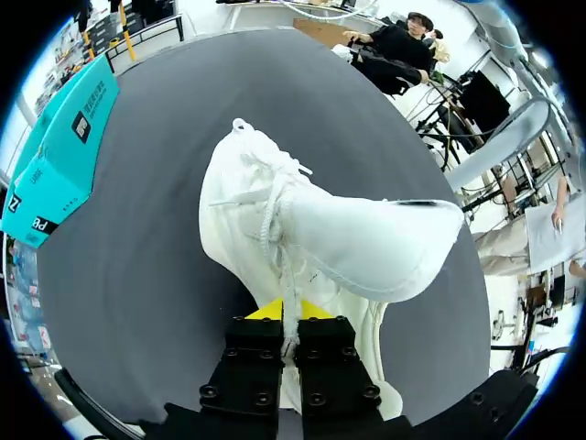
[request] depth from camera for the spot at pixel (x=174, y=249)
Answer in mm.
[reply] About 204mm.
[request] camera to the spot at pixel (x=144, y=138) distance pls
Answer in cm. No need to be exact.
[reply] About 24cm.
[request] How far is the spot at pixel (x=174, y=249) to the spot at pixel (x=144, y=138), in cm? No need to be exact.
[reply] About 22cm.
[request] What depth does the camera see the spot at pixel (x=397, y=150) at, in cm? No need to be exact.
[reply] About 31cm.
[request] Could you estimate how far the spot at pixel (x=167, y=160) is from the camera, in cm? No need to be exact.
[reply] About 24cm.
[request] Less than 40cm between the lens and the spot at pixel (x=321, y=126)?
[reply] Yes.
